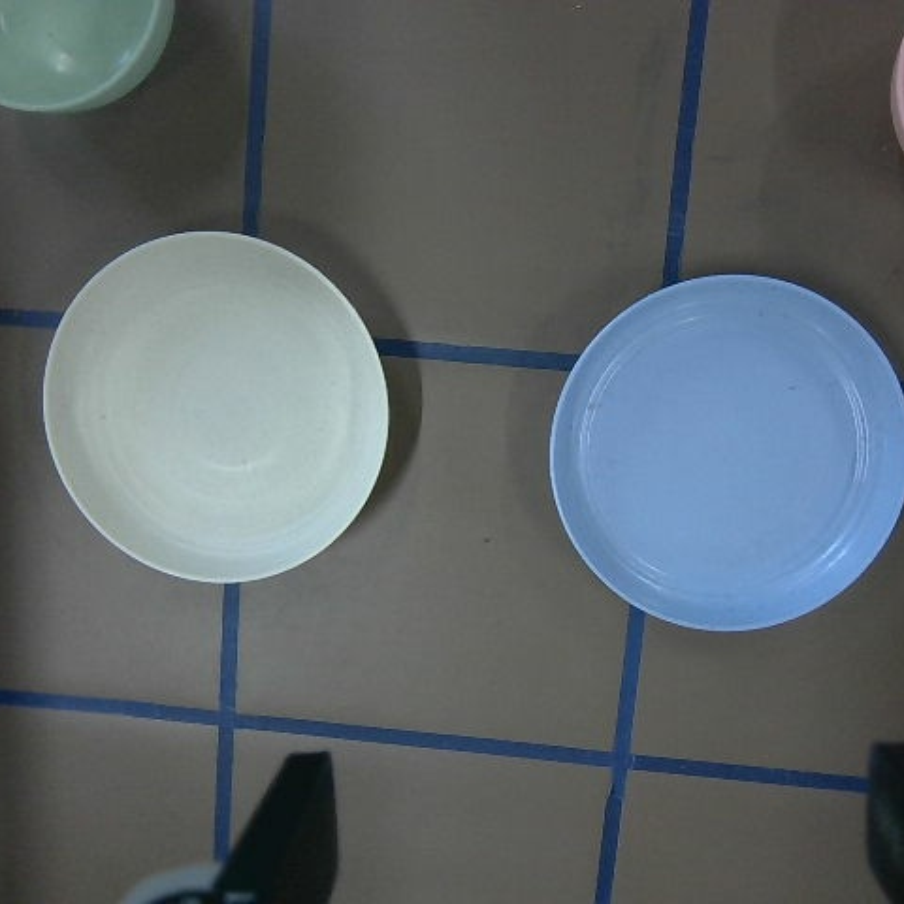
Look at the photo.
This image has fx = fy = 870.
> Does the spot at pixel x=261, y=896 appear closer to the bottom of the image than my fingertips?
Yes.
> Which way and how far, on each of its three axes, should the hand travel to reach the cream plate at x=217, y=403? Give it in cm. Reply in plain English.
Relative to the jaws and in their own frame, the cream plate at x=217, y=403 is 19.8 centimeters left, 5.3 centimeters up and 36.1 centimeters forward.
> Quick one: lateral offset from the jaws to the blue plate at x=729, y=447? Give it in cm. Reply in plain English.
Relative to the jaws, the side-to-side position of the blue plate at x=729, y=447 is 10.3 centimeters right.
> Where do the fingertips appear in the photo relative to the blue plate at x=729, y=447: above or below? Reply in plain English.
The fingertips appear below the blue plate at x=729, y=447 in the photo.
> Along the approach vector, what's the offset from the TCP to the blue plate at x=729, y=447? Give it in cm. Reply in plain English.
The forward offset of the blue plate at x=729, y=447 from the gripper's fingertips along the gripper's pointing direction is 35.3 centimeters.
